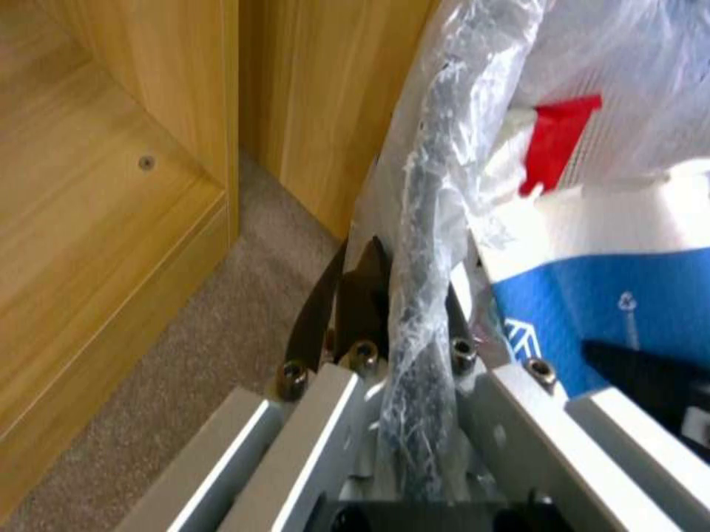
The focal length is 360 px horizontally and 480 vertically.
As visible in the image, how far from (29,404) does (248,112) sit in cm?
31.6

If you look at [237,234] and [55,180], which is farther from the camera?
[237,234]

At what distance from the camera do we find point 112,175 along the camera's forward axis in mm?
333

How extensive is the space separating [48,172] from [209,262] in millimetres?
153

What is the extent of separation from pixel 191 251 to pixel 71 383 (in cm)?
12.8

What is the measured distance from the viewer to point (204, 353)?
38.8cm

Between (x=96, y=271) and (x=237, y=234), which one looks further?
(x=237, y=234)

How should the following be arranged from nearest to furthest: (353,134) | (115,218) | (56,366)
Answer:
1. (56,366)
2. (115,218)
3. (353,134)

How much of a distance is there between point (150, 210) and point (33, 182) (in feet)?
0.306

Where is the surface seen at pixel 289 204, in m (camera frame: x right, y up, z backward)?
(-0.087, 0.065, -0.490)

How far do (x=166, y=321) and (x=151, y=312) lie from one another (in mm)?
37

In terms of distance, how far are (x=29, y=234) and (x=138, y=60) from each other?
0.487ft

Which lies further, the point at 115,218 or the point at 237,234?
the point at 237,234

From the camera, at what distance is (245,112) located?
0.459 m

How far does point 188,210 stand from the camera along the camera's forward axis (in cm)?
34.5

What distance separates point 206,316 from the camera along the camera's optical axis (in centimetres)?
40.2

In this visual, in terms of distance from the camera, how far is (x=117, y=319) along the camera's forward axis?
0.300m

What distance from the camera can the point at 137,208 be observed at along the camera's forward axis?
1.079ft

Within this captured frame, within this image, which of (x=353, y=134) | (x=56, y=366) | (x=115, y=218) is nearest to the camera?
(x=56, y=366)

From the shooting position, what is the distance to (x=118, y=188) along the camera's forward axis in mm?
330

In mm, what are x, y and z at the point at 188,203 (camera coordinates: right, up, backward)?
(-161, 47, -348)

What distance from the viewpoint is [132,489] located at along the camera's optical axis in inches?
12.83

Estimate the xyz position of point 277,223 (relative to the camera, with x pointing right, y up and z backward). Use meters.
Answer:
(-0.100, 0.044, -0.474)
